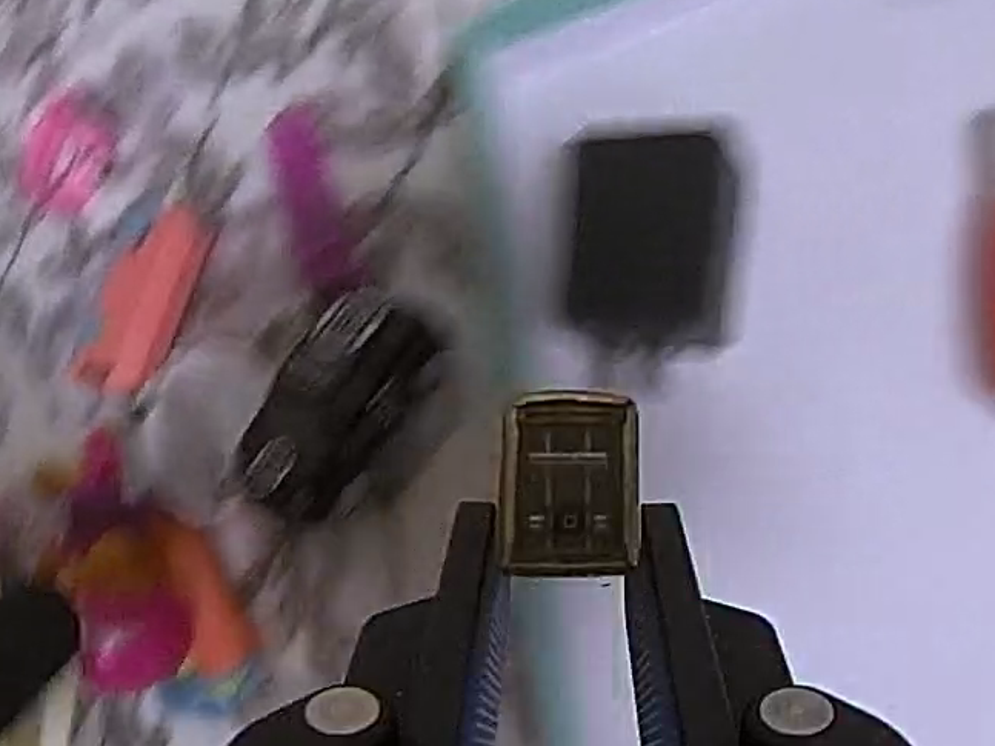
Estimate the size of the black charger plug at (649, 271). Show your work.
True size ≈ 5.6 cm
Edges: (648, 356), (652, 126)
Size in pixels = √((652 - 648)² + (356 - 126)²) = 230 px
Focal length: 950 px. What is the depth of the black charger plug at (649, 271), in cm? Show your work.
Depth = focal length · true size / size in pixels = 950 · 5.6 / 230 = 23.1 cm
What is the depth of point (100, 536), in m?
0.23
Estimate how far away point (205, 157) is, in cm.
34.8
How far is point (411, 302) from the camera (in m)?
0.28
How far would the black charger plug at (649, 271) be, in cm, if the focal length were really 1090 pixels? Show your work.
Depth = focal length · true size / size in pixels = 1090 · 5.6 / 230 = 26.5 cm
